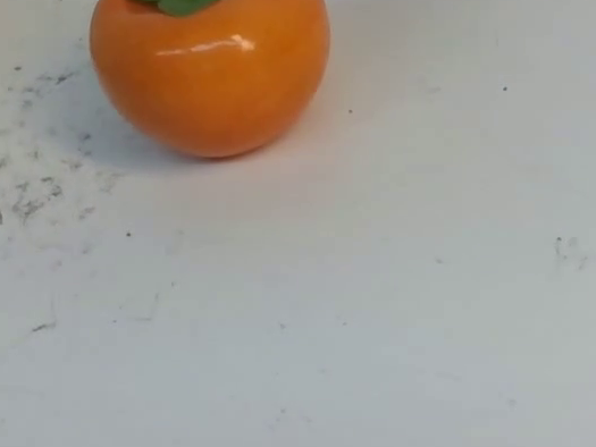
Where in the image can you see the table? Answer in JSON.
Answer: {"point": [475, 273]}
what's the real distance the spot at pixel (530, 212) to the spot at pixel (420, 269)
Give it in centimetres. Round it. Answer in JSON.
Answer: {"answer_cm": 5}
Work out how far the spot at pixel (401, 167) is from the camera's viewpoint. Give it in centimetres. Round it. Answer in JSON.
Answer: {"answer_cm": 38}
